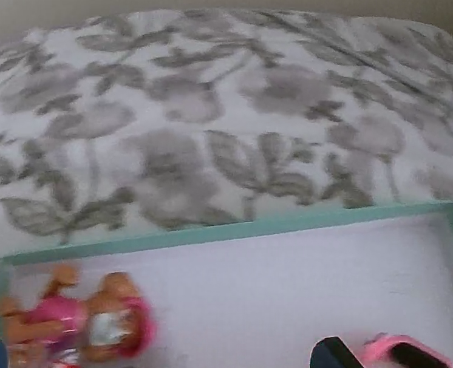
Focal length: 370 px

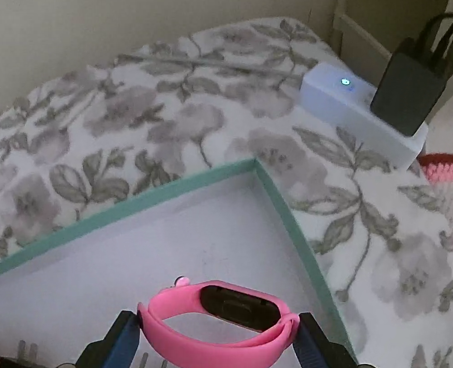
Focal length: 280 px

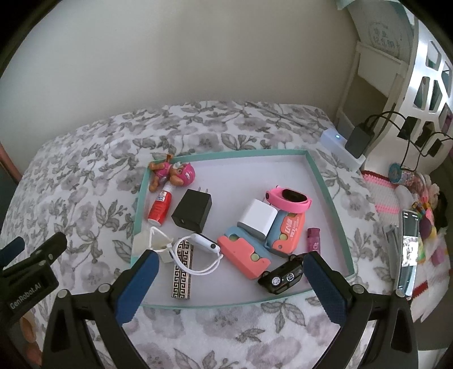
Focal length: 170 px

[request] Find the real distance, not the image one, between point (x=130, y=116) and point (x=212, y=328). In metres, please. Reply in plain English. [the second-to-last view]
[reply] Straight line: 0.19m.
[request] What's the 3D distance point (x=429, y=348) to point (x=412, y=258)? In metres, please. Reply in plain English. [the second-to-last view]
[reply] About 0.07m.
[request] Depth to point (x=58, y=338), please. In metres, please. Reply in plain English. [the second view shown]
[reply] It's roughly 0.14m from the lens.
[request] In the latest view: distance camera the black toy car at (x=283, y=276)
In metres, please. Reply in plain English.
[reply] Somewhere near 0.18m.
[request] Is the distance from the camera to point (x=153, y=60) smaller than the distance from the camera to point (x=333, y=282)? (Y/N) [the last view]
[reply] N
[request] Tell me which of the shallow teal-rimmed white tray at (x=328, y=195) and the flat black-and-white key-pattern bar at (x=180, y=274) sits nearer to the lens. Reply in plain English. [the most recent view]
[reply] Closer: the flat black-and-white key-pattern bar
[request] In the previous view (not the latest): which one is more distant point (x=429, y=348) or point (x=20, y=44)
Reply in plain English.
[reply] My answer is point (x=20, y=44).
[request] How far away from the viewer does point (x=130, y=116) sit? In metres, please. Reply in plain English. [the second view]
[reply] Its depth is about 0.24m.
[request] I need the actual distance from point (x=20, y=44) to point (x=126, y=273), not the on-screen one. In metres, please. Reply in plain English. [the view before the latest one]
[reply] Roughly 0.36m in a straight line.
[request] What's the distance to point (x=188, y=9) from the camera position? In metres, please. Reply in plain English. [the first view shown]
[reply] Estimated at 0.39m.
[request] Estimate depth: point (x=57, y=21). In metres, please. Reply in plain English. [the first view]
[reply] Roughly 0.35m.
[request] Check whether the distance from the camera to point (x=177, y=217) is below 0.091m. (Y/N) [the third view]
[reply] N
